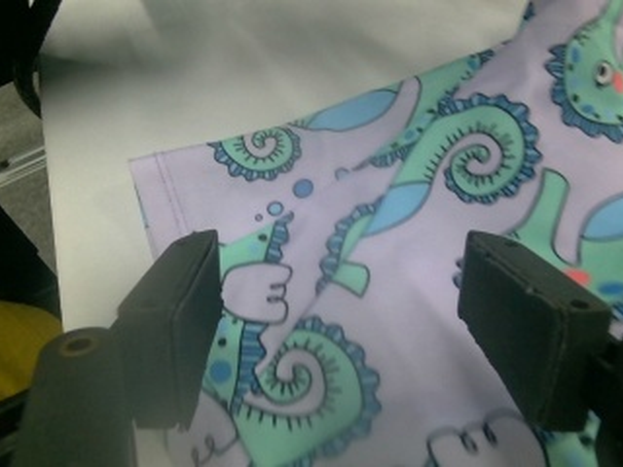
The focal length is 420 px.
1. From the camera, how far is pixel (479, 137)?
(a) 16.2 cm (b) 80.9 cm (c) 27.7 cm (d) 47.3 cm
(a) 16.2 cm
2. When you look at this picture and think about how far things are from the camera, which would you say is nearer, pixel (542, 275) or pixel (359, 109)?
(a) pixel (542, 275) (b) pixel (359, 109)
(a) pixel (542, 275)
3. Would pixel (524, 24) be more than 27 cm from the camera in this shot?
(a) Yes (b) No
(b) No
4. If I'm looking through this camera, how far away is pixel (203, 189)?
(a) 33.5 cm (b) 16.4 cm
(b) 16.4 cm
